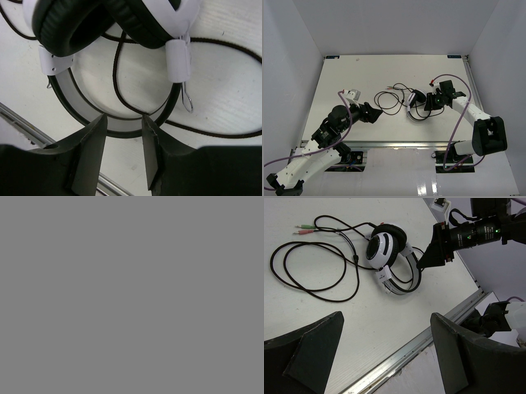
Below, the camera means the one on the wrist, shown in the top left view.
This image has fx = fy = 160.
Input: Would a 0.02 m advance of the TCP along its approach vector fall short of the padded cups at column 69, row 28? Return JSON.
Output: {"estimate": true}
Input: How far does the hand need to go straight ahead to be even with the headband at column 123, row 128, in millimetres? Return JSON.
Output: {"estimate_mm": 20}
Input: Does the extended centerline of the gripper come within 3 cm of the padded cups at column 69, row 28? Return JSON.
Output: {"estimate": false}
